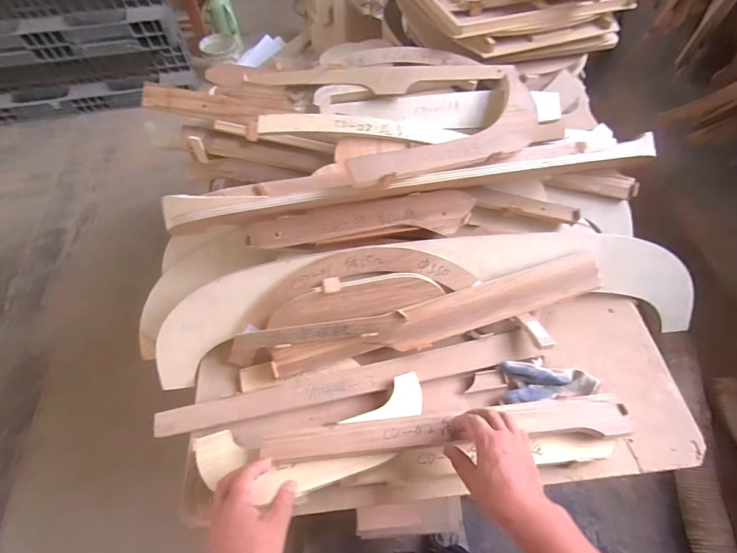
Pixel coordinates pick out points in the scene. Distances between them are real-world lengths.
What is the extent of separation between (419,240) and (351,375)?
0.259 m

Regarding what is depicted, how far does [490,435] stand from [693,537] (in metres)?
1.281

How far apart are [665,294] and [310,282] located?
0.669 m

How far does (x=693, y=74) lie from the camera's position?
1677 millimetres

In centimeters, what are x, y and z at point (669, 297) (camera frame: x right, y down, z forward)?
(58.1, 4.1, 74.8)

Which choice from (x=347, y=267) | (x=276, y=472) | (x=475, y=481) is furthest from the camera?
(x=347, y=267)

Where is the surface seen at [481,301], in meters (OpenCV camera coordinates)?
(0.190, 0.042, 0.652)

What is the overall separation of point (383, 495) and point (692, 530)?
1243 mm

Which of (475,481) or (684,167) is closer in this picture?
(475,481)

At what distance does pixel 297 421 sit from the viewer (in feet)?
2.092

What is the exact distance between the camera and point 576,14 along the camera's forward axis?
824mm

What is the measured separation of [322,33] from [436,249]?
86.4cm

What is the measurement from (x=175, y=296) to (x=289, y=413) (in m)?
0.301

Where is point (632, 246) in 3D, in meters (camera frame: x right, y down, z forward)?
(0.470, -0.053, 0.691)

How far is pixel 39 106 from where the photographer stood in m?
2.082

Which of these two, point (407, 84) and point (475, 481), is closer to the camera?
point (475, 481)

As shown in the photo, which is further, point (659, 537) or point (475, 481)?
point (659, 537)

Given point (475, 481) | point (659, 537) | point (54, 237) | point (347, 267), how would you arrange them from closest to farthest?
1. point (475, 481)
2. point (347, 267)
3. point (659, 537)
4. point (54, 237)

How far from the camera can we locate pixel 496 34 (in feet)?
2.629

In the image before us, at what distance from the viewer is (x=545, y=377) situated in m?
0.633

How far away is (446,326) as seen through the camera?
65.2cm

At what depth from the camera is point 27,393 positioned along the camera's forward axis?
141.5cm

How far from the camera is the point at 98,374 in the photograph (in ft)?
5.382
